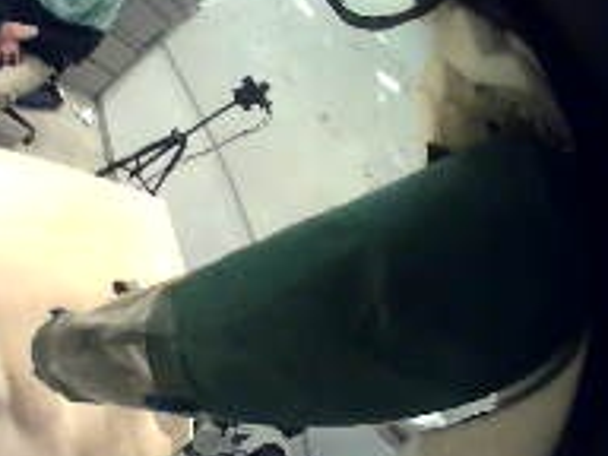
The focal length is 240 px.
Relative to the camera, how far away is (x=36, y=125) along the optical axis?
2.662 feet

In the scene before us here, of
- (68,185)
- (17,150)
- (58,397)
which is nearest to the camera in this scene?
(58,397)

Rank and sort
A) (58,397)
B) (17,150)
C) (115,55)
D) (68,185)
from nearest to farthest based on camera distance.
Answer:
1. (58,397)
2. (68,185)
3. (17,150)
4. (115,55)

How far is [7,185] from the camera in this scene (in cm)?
19.8

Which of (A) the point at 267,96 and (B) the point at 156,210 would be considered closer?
(B) the point at 156,210

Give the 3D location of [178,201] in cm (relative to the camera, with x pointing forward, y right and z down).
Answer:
(124.6, -68.2, -17.6)

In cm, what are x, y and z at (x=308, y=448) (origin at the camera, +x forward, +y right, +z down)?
(97.0, 17.8, 104.5)

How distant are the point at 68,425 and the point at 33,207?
0.438 meters

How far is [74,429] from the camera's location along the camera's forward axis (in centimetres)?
16.7

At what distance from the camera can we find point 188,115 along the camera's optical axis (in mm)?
1367

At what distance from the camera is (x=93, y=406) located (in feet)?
0.729

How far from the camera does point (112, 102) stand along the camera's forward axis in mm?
1514

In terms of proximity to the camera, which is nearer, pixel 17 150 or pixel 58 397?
pixel 58 397

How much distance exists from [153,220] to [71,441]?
26.52 inches

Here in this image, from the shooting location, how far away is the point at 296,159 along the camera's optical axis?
119.5 cm

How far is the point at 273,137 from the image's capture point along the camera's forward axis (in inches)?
48.41

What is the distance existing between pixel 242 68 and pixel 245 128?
478mm

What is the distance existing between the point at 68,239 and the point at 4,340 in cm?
25.4

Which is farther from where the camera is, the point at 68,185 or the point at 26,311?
the point at 68,185

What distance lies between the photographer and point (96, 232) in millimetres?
399

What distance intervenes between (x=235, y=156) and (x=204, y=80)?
67.1 centimetres

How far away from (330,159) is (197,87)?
994 mm

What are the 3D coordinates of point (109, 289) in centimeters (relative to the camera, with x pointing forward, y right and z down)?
(37.6, -40.1, 12.9)
